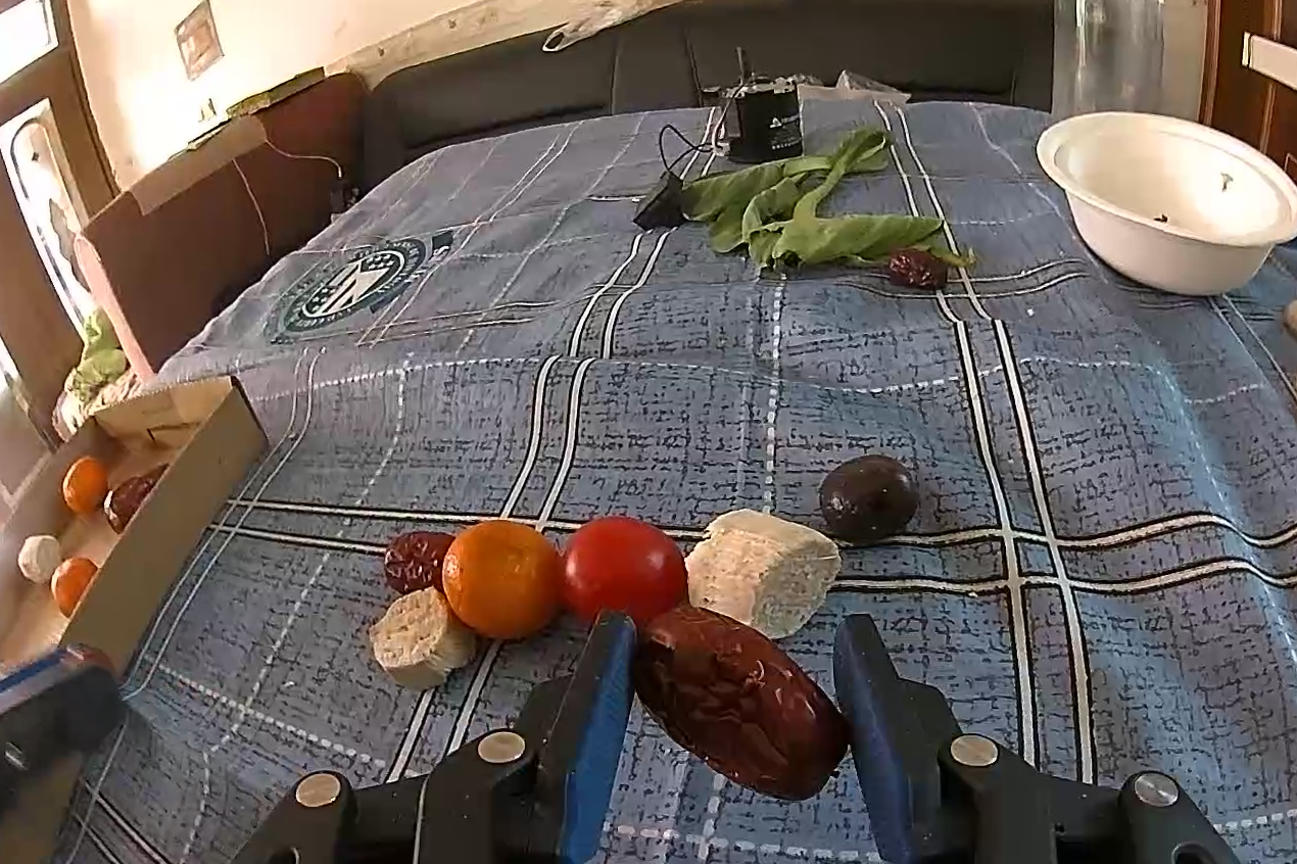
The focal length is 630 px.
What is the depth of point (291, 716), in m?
0.147
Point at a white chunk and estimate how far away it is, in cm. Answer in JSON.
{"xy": [759, 570], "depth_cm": 13.9}
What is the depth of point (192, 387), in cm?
23.9
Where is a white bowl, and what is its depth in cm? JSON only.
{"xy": [1179, 205], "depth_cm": 26.8}
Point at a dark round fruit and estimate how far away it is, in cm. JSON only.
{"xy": [867, 500], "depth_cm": 16.4}
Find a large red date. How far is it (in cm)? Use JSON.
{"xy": [708, 676], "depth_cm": 10.7}
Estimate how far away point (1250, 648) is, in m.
0.120
